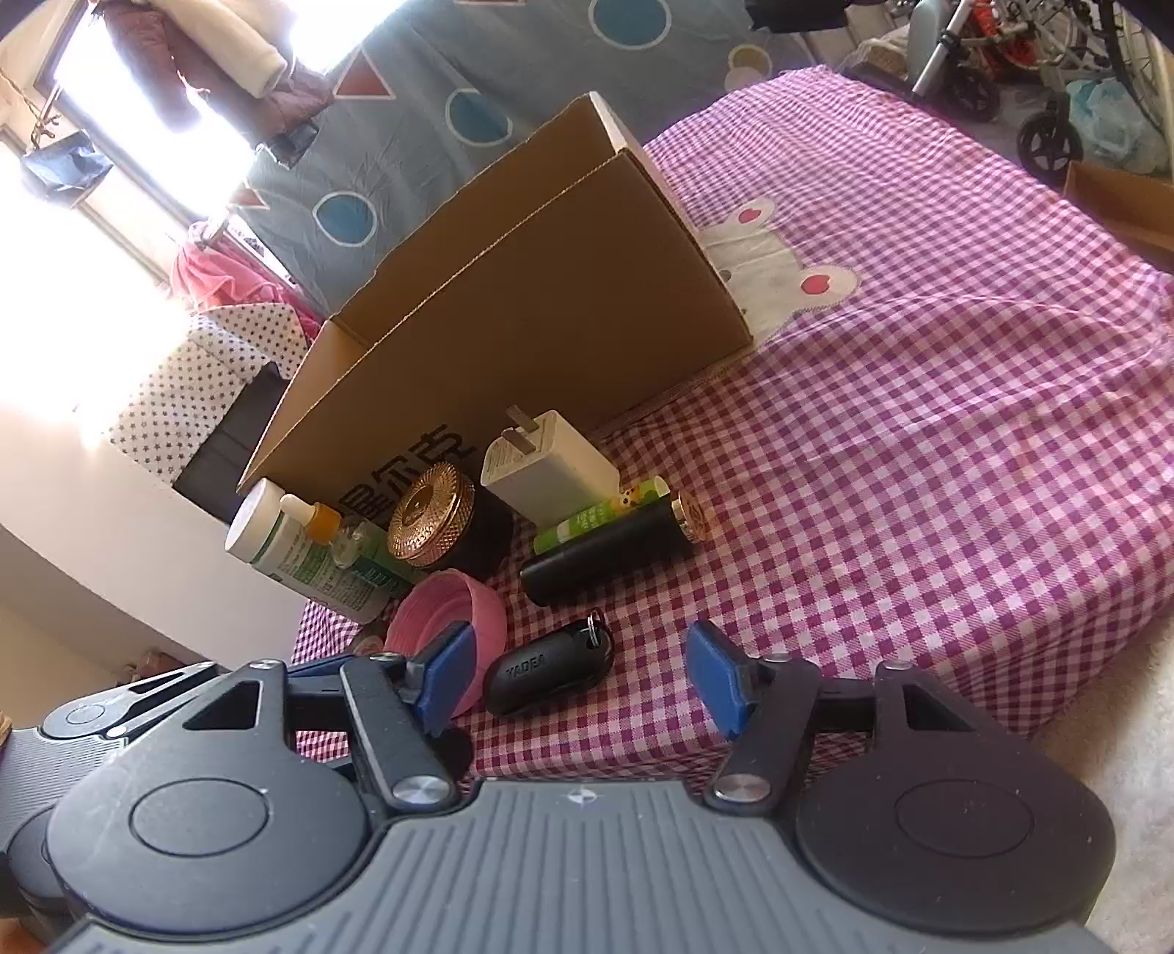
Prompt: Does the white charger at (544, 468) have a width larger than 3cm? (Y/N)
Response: Y

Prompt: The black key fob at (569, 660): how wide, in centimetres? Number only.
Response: 2.5

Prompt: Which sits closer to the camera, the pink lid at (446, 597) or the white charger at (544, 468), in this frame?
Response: white charger

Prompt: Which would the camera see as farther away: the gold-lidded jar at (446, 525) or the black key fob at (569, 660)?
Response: gold-lidded jar

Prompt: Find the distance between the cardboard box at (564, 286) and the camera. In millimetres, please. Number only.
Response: 214

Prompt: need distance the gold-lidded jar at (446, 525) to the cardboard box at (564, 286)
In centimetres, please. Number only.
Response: 11.8

